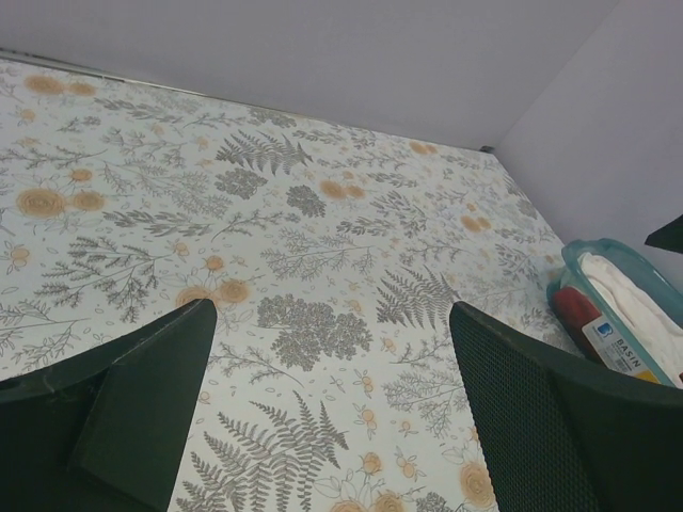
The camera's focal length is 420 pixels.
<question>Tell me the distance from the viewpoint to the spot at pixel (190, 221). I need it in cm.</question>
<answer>Roughly 46.8 cm from the viewpoint.</answer>
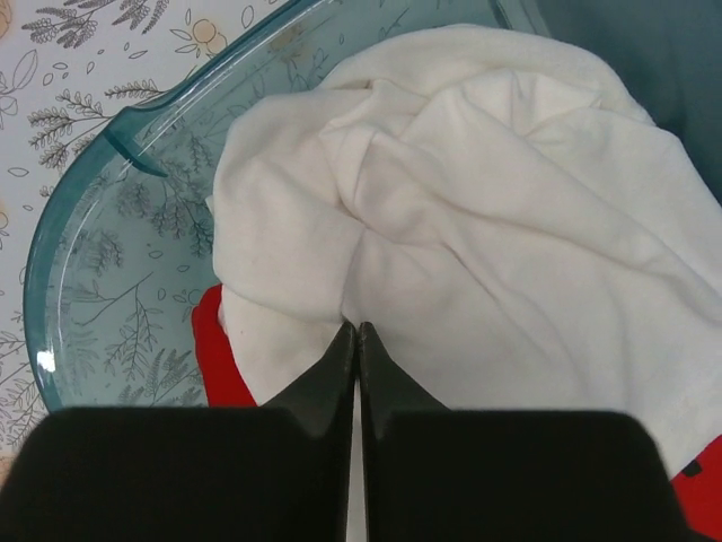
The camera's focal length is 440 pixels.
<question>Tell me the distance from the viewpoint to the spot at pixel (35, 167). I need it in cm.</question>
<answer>Roughly 21.5 cm from the viewpoint.</answer>
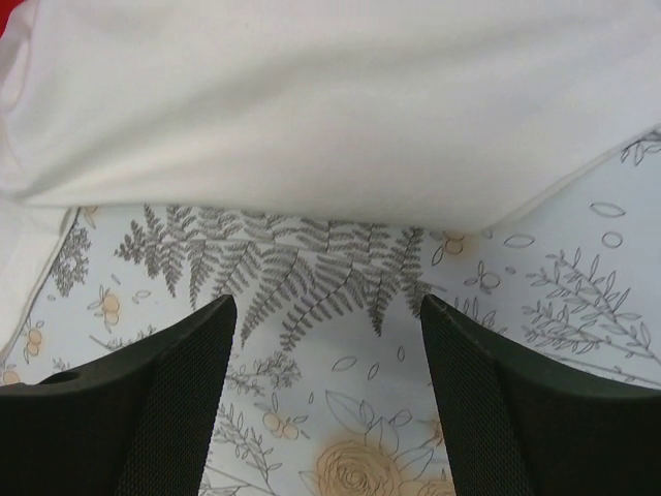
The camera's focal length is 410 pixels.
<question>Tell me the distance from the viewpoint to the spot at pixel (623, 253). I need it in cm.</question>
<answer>Roughly 14.8 cm from the viewpoint.</answer>
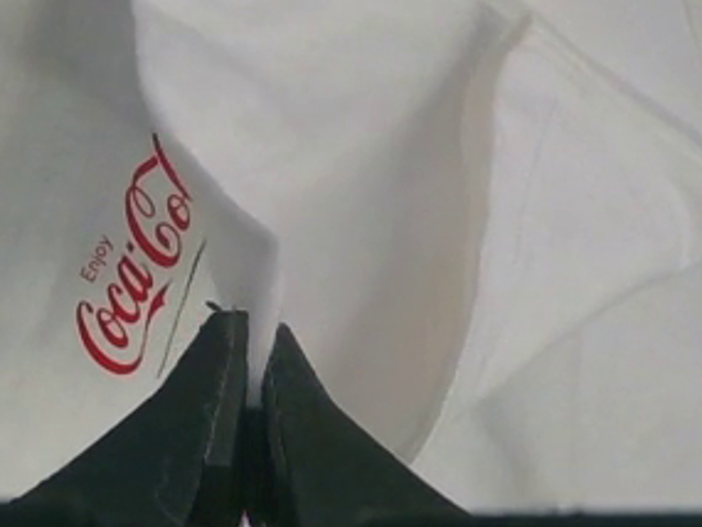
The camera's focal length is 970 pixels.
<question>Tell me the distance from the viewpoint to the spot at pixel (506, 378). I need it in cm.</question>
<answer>Roughly 29.9 cm from the viewpoint.</answer>
